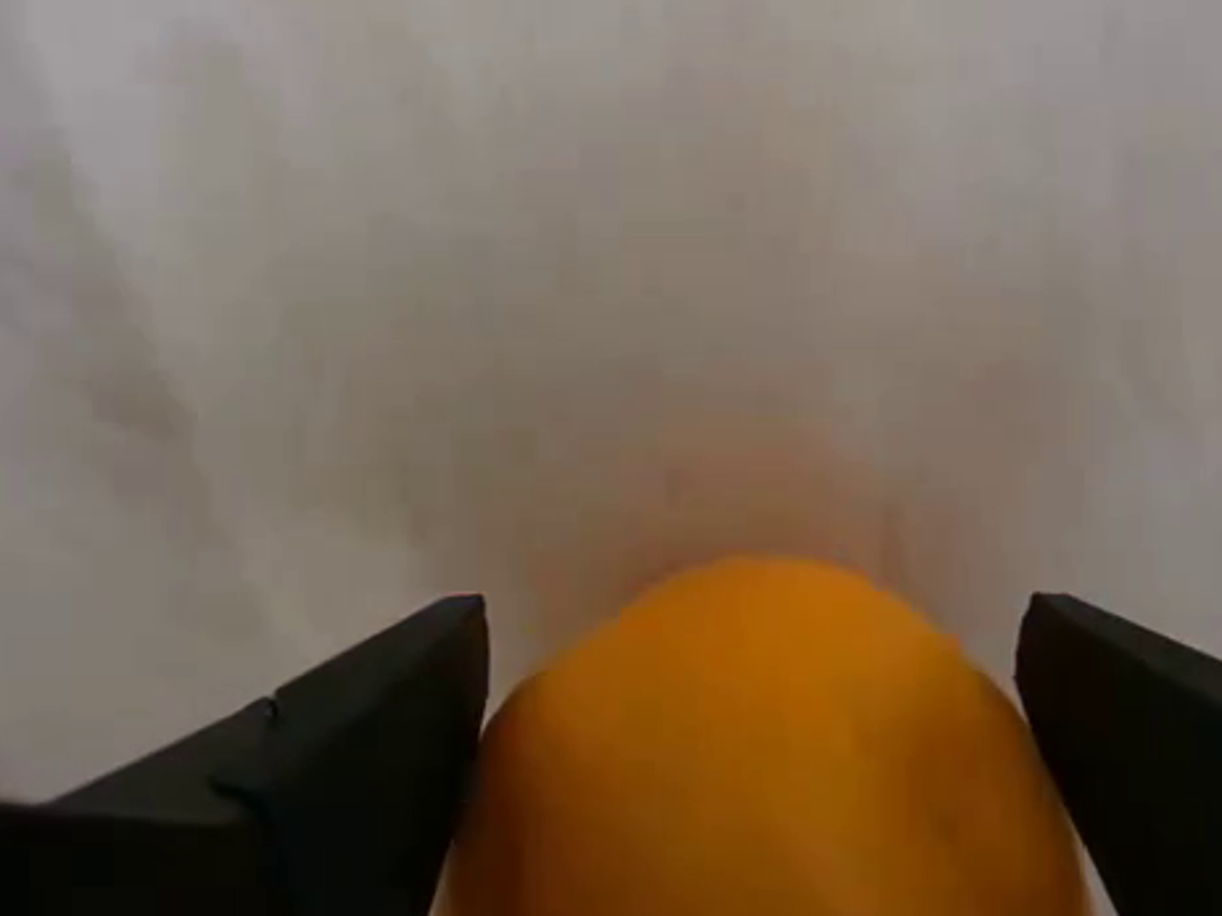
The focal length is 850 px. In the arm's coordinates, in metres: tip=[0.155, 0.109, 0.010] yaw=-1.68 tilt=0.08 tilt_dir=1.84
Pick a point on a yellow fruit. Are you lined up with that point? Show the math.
Yellow fruit: at (764, 787)
Going straight down, the gripper lands at: (752, 625)
Error right in the picture ≈ 0.001 m
Error up in the picture ≈ 0.002 m
Picture right, in the arm's axes = (cos(yaw), sin(yaw)) = (cos(-1.68), sin(-1.68)) = (-0.109, -0.994)
Picture up, in the arm's axes = (-sin(yaw), cos(yaw)) = (0.994, -0.109)
Move = error right × picture right + error up × picture up = 0.001 × (-0.109, -0.994) + 0.002 × (0.994, -0.109) = (0.002, -0.001) m
Target = tip + move = (0.155, 0.109) + (0.002, -0.001) = (0.157, 0.108) m
Distance to move = √(0.002² + (-0.001)²) = 0.002 m
Lined up (within 0.02 m)? 0.002 < 0.02, so yes
